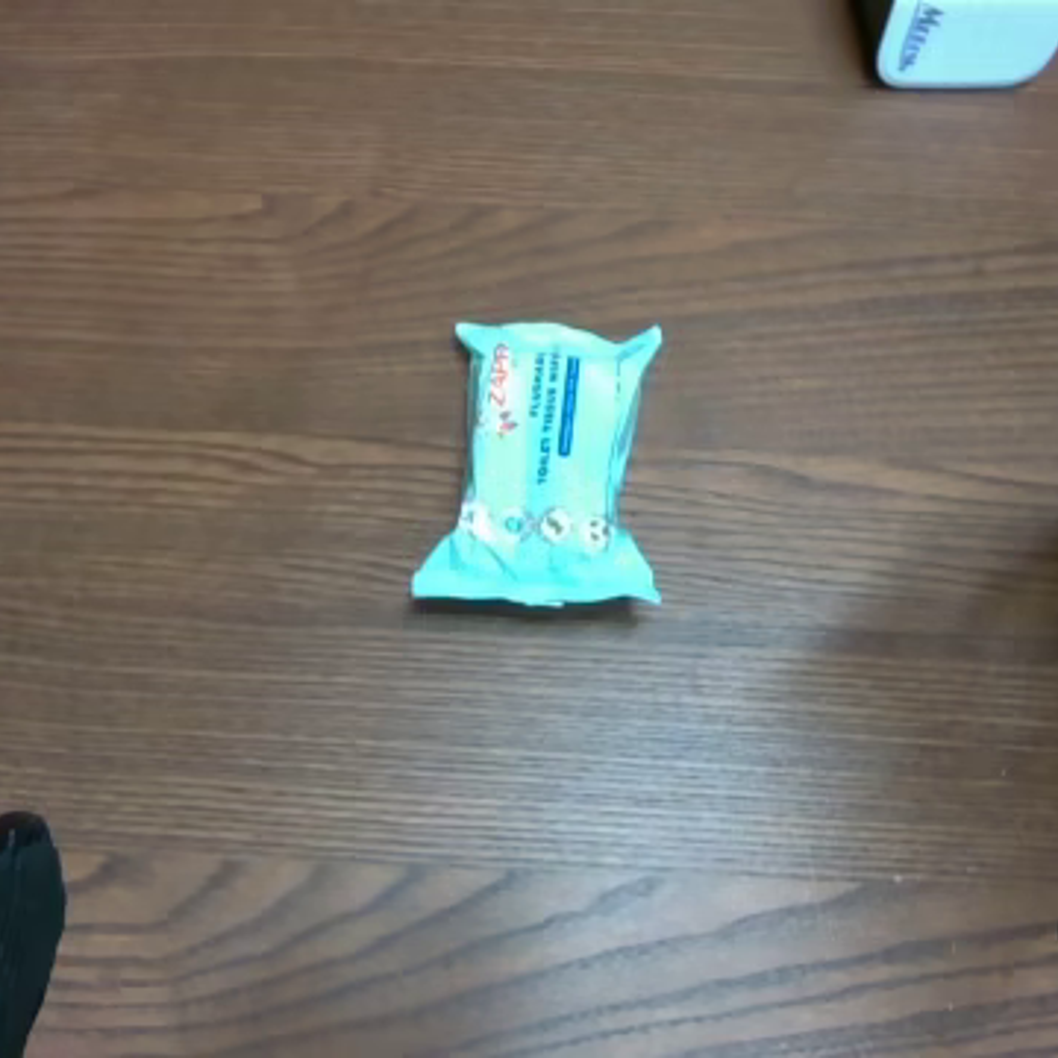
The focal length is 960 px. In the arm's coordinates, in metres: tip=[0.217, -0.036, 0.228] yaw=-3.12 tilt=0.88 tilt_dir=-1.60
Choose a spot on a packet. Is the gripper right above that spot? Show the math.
Packet: at (539, 548)
Going straight down, the gripper lands at: (498, 932)
Error right in the picture ~ 0.011 m
Error up in the picture ~ 0.127 m
Picture right, in the arm's axes = (cos(yaw), sin(yaw)) = (cos(-3.12), sin(-3.12)) = (-1.000, -0.022)
Picture up, in the arm's axes = (-sin(yaw), cos(yaw)) = (0.022, -1.000)
Move = error right * picture right + error up * picture up = 0.011 * (-1.000, -0.022) + 0.127 * (0.022, -1.000) = (-0.008, -0.127) m
New position = tip + move = (0.217, -0.036) + (-0.008, -0.127) = (0.209, -0.163) m
Length of the move = sqrt((-0.008)**2 + (-0.127)**2) = 0.127 m
Lined up (within 0.02 m)? 0.127 >= 0.02, so no
